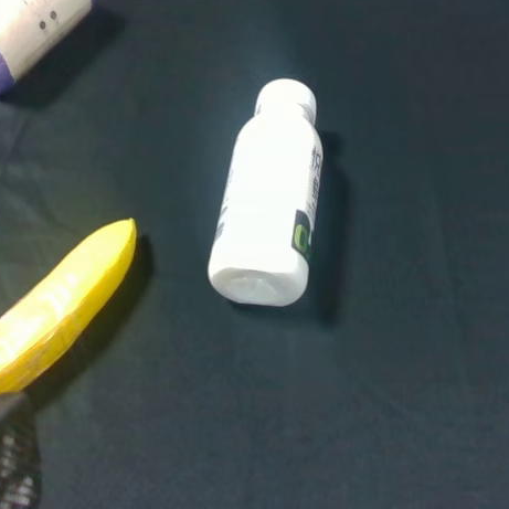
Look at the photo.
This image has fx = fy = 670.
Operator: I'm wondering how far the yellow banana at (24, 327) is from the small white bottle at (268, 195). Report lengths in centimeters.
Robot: My estimate is 15.3 cm.
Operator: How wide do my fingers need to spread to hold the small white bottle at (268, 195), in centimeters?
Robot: About 5.8 cm, judging by the image.
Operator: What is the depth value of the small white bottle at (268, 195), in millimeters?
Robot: 398 mm from the camera.
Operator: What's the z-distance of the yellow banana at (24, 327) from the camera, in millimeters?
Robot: Approximately 356 mm.
